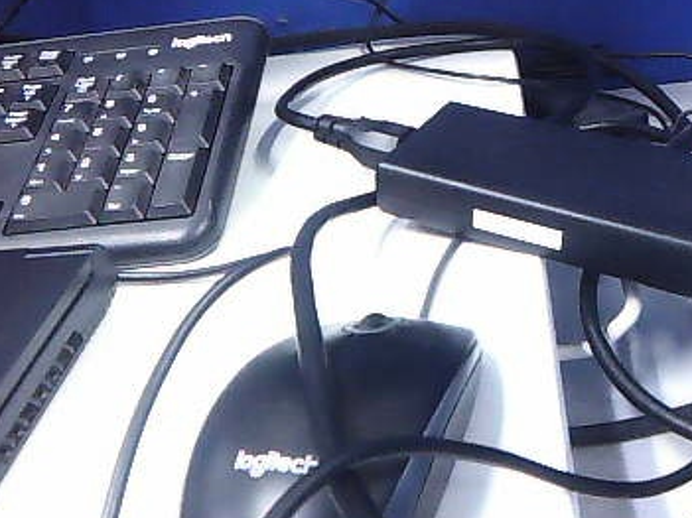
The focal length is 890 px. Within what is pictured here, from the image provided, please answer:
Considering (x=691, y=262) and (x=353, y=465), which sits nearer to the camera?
(x=353, y=465)

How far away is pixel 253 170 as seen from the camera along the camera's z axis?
408mm

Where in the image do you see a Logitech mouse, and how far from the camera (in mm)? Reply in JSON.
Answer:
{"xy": [257, 414], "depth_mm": 219}

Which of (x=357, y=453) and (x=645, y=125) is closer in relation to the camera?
(x=357, y=453)

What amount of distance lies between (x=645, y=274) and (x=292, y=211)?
0.481 ft

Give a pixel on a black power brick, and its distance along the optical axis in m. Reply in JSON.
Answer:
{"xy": [570, 197], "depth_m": 0.304}

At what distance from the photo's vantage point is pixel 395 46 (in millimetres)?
528

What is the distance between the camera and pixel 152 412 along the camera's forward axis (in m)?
0.276

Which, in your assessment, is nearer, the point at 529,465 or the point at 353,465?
the point at 353,465

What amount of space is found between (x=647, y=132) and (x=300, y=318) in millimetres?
270

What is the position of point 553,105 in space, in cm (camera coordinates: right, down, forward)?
(10.5, -7.9, 44.7)

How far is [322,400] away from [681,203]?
16.0 centimetres

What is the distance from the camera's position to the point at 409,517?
20.2 centimetres

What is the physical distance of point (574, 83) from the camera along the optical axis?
0.477m

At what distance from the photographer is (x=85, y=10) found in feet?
1.908

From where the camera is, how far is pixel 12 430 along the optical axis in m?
0.270

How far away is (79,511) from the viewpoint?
247 millimetres

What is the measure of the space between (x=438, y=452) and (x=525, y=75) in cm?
34.2

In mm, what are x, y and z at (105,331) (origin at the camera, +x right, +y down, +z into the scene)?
(-81, 25, 318)
